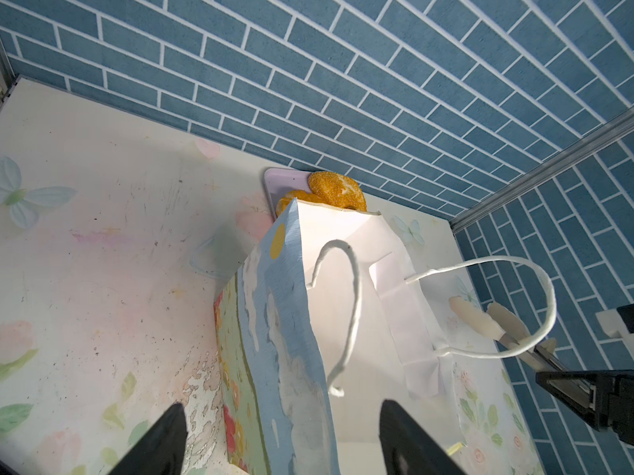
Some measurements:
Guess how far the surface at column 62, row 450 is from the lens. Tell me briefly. That's 238 millimetres.
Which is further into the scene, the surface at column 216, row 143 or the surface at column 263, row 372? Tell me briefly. The surface at column 216, row 143 lies farther out.
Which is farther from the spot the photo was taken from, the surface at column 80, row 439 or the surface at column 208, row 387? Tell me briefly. The surface at column 208, row 387.
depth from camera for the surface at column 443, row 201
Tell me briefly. 910 millimetres.
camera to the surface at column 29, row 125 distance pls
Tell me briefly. I'd say 385 millimetres.
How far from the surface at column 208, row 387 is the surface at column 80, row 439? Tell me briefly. Close to 146 millimetres.
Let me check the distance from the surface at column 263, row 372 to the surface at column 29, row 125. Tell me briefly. The distance is about 523 millimetres.
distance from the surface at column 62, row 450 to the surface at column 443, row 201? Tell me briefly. About 995 millimetres, straight-line.
